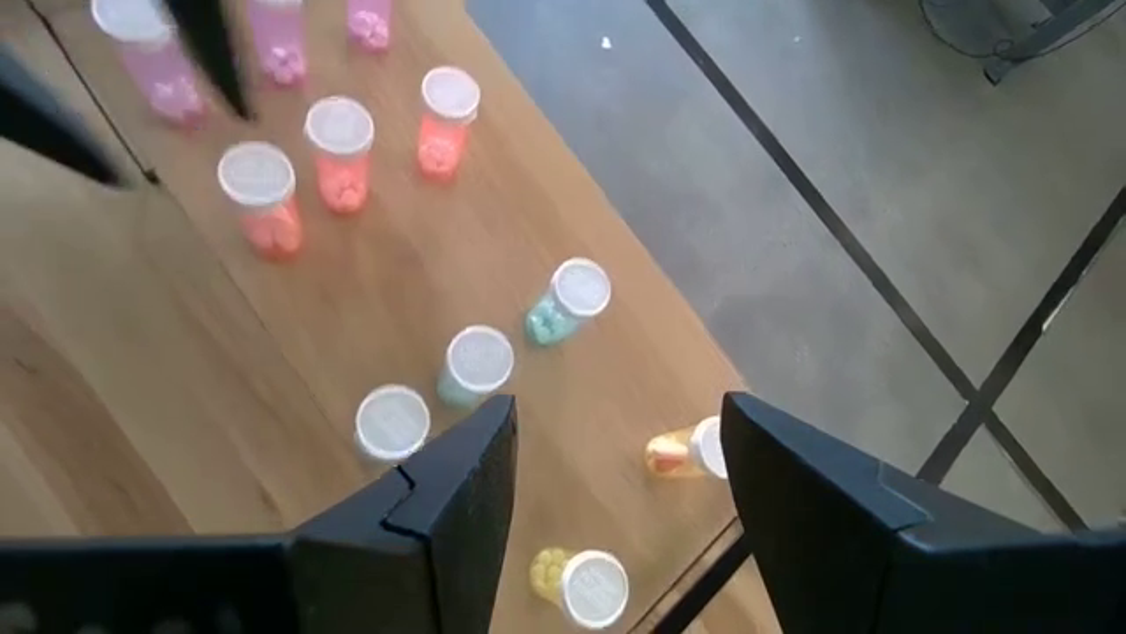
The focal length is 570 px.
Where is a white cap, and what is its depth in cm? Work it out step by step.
Position in the image: (393, 414)
Endpoints: (356, 422), (428, 422)
Size in the image = 428 - 356 = 72 px
Actual size ~ 2.5 cm
Depth = focal length * actual size / size in the image = 570 * 2.5 / 72 = 19.8 cm
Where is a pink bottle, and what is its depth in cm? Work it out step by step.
Position in the image: (278, 51)
Endpoints: (256, 44), (304, 40)
Size in the image = sqrt((304 - 256)**2 + (44 - 40)**2) = 48 px
Actual size ~ 2.2 cm
Depth = focal length * actual size / size in the image = 570 * 2.2 / 48 = 26.1 cm
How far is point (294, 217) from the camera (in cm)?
25.2
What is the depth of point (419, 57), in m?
0.338
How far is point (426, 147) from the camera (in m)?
0.295
